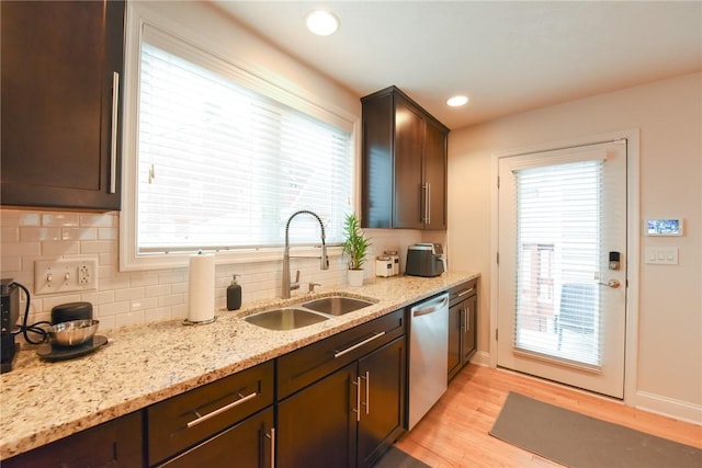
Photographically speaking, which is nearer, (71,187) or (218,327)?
(71,187)

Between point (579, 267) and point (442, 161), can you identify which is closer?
point (579, 267)

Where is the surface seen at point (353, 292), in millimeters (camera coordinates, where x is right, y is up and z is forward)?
(19, -409, 1990)

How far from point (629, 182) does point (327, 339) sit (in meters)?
2.62

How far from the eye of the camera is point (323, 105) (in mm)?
2105

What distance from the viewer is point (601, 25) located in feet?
5.15

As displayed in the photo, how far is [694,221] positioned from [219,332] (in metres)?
3.12

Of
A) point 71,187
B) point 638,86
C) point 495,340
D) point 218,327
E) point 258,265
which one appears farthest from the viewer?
point 495,340

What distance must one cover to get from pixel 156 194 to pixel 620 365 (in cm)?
343

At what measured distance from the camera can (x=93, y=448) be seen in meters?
0.66

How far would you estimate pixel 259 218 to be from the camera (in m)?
1.80

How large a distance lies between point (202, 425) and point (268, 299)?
3.03 feet

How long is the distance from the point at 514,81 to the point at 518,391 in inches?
99.7

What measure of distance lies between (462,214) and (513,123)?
0.99 metres

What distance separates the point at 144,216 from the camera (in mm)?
1323

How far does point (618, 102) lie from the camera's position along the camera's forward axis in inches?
89.5

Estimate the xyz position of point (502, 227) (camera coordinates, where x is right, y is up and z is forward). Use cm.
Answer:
(149, 6, 279)

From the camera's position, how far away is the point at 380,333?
156 cm

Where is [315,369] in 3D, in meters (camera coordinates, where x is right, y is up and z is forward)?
(-0.15, -0.57, 1.20)

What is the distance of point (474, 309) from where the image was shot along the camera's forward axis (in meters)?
2.87

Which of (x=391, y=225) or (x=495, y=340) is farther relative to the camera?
(x=495, y=340)

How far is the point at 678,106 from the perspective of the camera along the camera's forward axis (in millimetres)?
2057

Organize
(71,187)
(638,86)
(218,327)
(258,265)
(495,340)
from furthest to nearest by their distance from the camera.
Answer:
(495,340)
(638,86)
(258,265)
(218,327)
(71,187)
